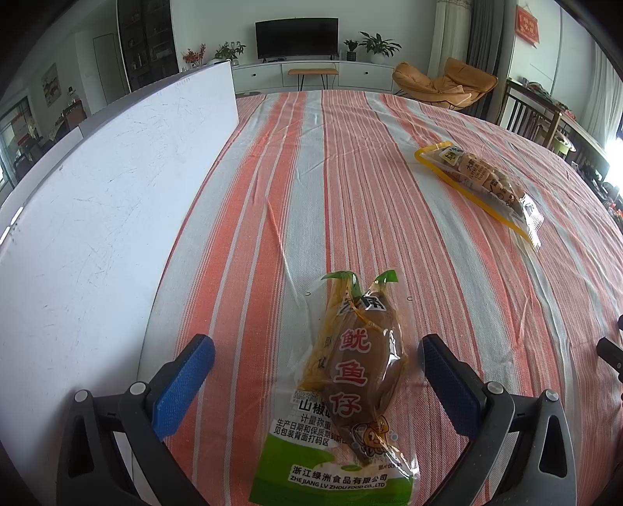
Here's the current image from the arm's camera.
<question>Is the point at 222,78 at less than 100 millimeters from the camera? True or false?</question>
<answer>false</answer>
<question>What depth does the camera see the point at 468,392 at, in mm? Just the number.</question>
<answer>60</answer>
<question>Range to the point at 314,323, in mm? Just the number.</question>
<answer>121</answer>
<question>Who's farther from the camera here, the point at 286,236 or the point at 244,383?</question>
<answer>point at 286,236</answer>
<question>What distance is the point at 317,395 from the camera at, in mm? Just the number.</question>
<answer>77</answer>
